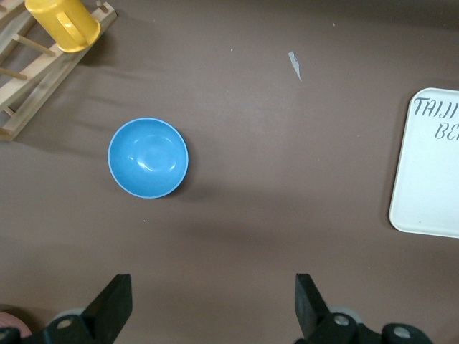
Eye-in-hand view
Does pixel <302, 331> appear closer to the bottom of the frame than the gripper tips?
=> yes
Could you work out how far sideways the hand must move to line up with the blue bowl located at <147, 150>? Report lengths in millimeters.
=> left: 141 millimeters
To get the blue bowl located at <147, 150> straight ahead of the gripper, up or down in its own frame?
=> up
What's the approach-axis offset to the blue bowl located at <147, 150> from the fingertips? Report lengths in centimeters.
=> ~34.0 centimeters
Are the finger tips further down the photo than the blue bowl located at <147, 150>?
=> yes
